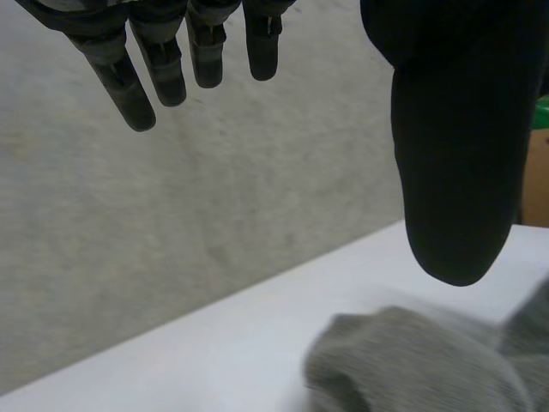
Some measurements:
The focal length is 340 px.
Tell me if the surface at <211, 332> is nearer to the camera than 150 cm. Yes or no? yes
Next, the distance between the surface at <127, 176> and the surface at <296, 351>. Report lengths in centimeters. 44.1 cm
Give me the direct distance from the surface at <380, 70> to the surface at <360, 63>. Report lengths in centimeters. 7.2 cm
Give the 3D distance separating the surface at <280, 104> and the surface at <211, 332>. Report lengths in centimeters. 51.6 cm
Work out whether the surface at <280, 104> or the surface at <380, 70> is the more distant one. the surface at <380, 70>
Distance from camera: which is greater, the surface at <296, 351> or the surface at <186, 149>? the surface at <186, 149>
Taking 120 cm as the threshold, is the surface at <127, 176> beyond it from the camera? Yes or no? no
